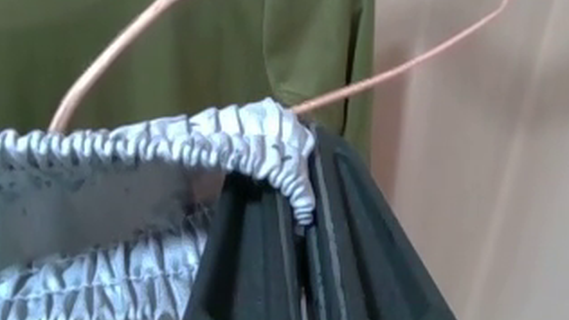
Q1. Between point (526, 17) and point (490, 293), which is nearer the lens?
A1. point (526, 17)

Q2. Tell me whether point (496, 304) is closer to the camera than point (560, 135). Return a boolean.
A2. false

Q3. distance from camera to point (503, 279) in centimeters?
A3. 61.4cm

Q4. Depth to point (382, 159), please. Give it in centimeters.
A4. 59.0cm

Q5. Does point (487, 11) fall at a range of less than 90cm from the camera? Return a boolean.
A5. true

